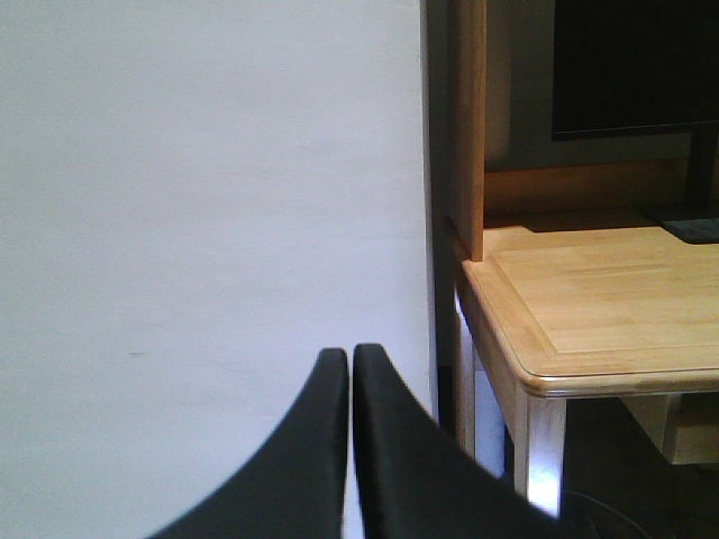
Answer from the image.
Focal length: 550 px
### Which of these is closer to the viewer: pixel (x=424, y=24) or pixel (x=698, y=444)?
Pixel (x=698, y=444)

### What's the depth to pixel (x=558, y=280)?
71.9cm

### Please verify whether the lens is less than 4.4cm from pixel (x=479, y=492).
Nope

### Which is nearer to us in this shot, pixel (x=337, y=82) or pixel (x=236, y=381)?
Pixel (x=337, y=82)

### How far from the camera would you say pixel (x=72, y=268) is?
81.9cm

